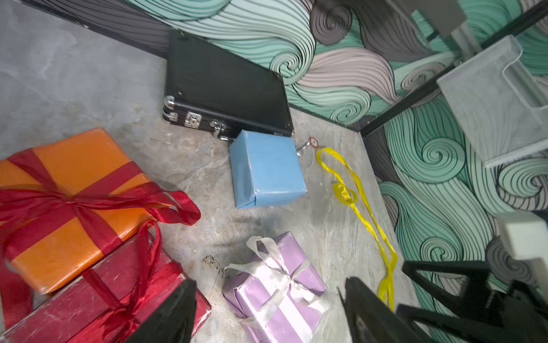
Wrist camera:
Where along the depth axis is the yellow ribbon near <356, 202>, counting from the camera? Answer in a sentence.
The camera is 63.0 centimetres from the yellow ribbon near <356, 202>.
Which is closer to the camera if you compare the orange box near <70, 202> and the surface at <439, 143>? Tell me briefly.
The orange box near <70, 202>, I think.
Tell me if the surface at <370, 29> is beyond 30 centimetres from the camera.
yes
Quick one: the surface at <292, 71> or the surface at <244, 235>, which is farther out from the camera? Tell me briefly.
The surface at <292, 71>, by depth.
